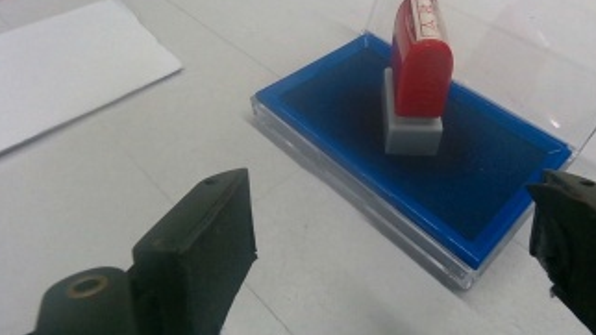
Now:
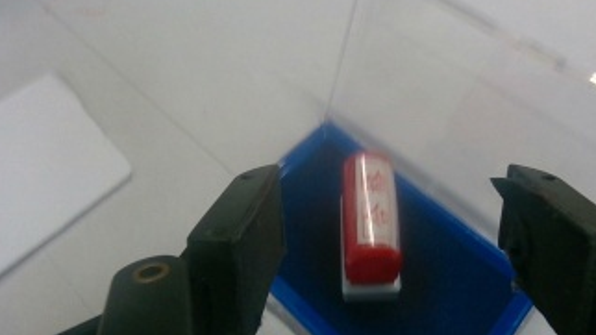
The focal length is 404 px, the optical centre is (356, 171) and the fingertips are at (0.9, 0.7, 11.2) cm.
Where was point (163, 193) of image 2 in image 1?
[211, 84]
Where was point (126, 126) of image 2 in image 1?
[179, 38]
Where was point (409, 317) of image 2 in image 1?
[449, 169]
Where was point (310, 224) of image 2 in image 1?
[352, 105]
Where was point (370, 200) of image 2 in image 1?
[425, 19]
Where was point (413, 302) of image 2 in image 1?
[453, 158]
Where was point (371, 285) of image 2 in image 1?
[416, 121]
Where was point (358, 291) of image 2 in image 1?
[403, 128]
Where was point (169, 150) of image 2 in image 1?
[217, 56]
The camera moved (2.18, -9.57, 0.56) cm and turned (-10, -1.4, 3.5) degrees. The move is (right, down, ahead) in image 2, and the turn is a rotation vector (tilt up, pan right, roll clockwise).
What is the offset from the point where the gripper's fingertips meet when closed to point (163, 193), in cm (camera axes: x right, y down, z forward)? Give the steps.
In image 1: (211, 84)
Lens distortion: small
Without the rotation = (211, 84) rotated by (10, 1.4, -3.5) degrees = (207, 17)
Disparity in y = 17 - 193 = -176 px
Pixels from centre = 17 - 171 = -154 px
Depth = (focal length × move down - pixels from centre × move ahead) / disparity = (404 × (-9.57) - (-154) × 0.56) / (-176) = (-3866.28 - (-86.24)) / (-176) = -3780.04 / (-176) = 21.5 cm
Right of the camera = (x - centre x) × depth / focal length = (163 - 356) × 21.5 / 404 = -10.3 cm
Down from the camera = (y - centre y) × depth / focal length = (193 - 171) × 21.5 / 404 = 1.2 cm
From the fingertips = (right, down, depth) - fingertips = (-10.3, 1.2, 21.5) - (0.9, 0.7, 11.2) = (-11.2, 0.5, 10.3) cm
Between the fingers? no
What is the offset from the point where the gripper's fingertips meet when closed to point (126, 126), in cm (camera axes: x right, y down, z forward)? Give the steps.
In image 1: (179, 38)
Lens distortion: small
Without the rotation = (179, 38) rotated by (10, 1.4, -3.5) degrees = (167, -32)
Disparity in y = -32 - 126 = -158 px
Pixels from centre = -32 - 171 = -203 px
Depth = (focal length × move down - pixels from centre × move ahead) / disparity = (404 × (-9.57) - (-203) × 0.56) / (-158) = (-3866.28 - (-113.68)) / (-158) = -3752.6 / (-158) = 23.8 cm
Right of the camera ≈ -13.7 cm
Down from the camera ≈ -2.7 cm
From the fingertips = (right, down, depth) - fingertips = (-13.7, -2.7, 23.8) - (0.9, 0.7, 11.2) = (-14.6, -3.4, 12.6) cm
Between the fingers? no
